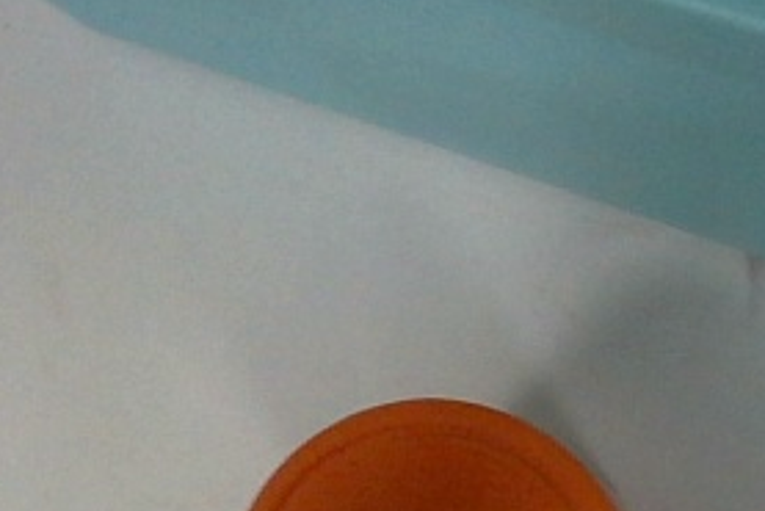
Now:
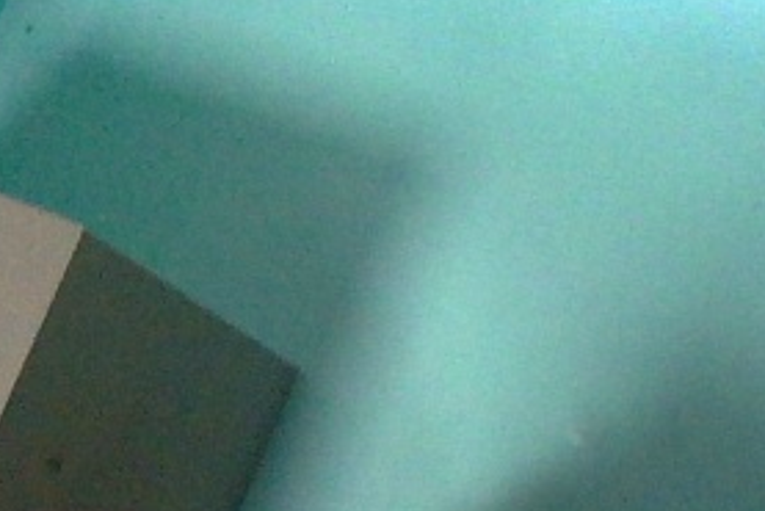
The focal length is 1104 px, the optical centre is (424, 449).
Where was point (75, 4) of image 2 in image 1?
out of view
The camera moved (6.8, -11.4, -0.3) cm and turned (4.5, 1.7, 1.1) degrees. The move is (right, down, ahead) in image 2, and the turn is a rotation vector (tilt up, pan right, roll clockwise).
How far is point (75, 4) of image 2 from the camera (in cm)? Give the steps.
Match in image 1: out of view, so can't triangulate
Depth by eye ≈ 24.4 cm
